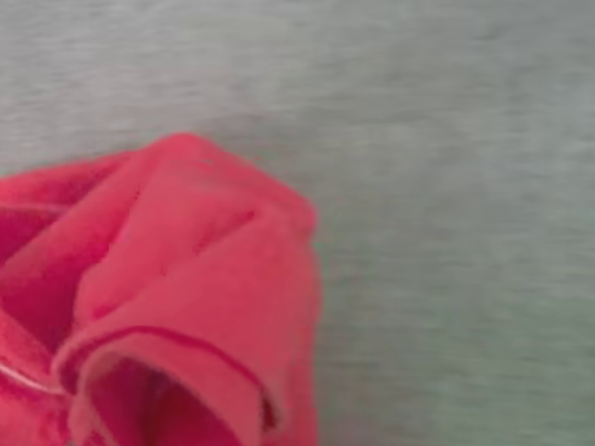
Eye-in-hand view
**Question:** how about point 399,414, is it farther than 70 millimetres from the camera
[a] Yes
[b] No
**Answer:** a

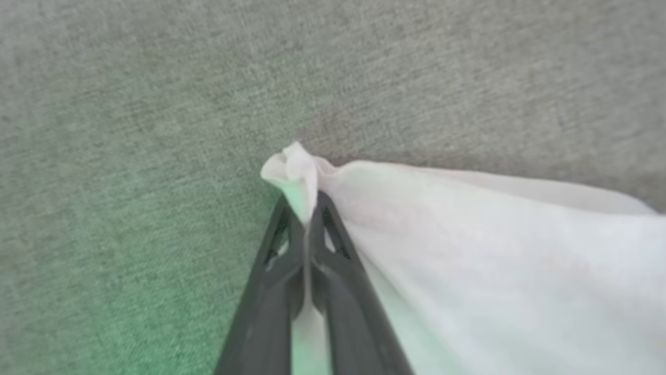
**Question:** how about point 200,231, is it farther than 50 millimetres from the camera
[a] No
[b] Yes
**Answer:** b

